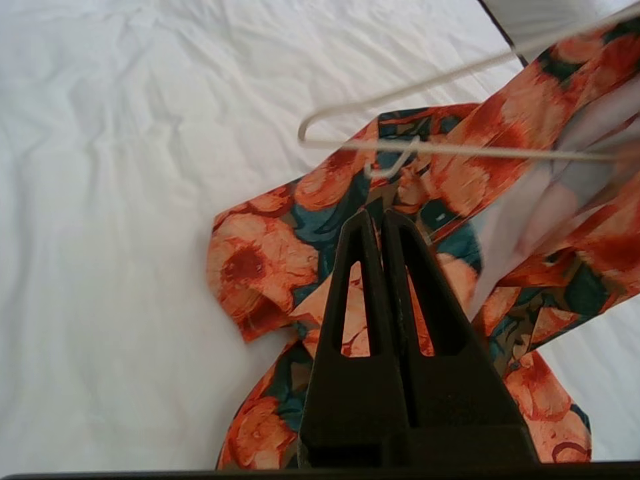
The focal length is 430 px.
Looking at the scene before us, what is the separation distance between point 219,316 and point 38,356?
125mm

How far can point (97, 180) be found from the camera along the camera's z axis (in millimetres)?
376

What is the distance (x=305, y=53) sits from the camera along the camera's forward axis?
0.55 m

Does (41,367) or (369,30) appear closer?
(41,367)

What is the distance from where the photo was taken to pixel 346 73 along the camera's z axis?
561 mm

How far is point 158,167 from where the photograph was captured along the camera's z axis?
0.39 m

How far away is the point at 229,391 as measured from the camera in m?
0.34

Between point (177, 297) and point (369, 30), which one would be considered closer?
point (177, 297)

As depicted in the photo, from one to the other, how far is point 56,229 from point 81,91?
0.484 feet

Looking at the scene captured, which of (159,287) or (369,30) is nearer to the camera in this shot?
(159,287)

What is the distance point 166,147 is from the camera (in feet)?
1.33

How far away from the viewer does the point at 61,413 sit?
291 mm

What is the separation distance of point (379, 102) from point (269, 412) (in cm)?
40.5

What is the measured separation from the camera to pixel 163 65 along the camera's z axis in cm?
45.9

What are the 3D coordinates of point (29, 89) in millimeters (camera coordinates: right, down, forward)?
(-262, -136, 401)

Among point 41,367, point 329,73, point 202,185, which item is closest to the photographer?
point 41,367

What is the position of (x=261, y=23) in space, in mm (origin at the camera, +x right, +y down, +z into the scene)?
(-74, -276, 553)

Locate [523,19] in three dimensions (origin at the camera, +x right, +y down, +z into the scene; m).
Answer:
(0.613, -0.666, 1.275)

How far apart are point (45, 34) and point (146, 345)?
331 millimetres

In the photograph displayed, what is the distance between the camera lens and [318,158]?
47.3cm

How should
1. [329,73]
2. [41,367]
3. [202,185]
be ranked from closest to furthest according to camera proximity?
[41,367], [202,185], [329,73]

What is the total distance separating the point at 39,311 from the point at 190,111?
0.23 metres

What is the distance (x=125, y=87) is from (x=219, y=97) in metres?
0.09
